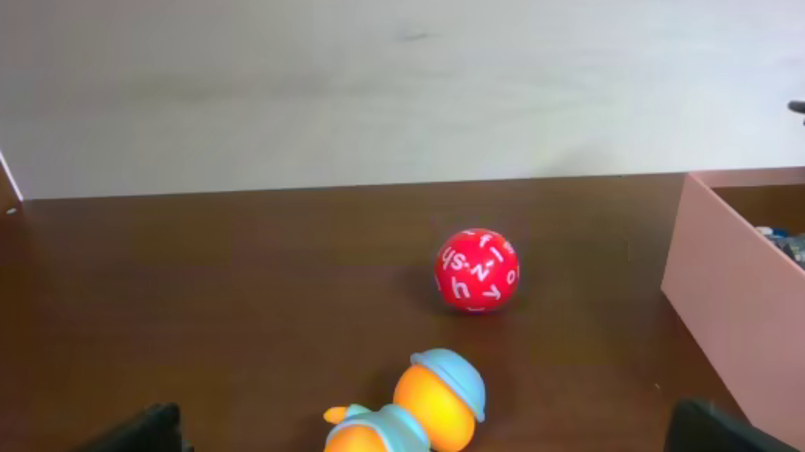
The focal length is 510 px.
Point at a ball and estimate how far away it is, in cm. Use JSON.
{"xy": [476, 271], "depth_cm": 37.0}
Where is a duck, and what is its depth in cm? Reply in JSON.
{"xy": [398, 443], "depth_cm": 24.8}
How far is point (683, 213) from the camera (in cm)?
37.6
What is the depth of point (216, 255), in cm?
51.1
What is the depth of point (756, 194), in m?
0.363
